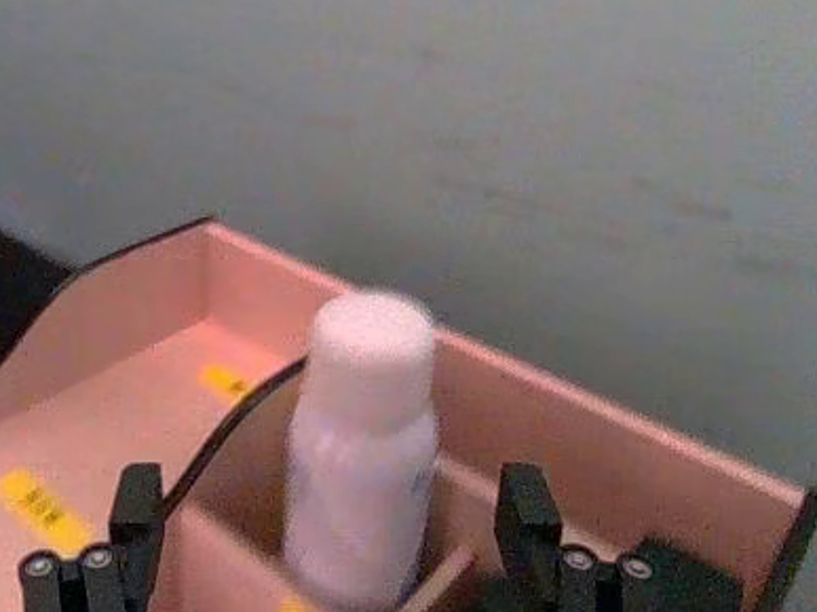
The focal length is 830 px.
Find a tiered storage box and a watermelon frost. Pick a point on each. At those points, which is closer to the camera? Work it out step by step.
Tiered storage box: at (108, 416), depth ≈ 35.7 cm
Watermelon frost: at (355, 448), depth ≈ 23.1 cm
Comparison: 23.1 < 35.7
Closer: watermelon frost
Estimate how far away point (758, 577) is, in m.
0.266
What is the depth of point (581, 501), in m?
0.305
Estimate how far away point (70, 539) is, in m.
0.296
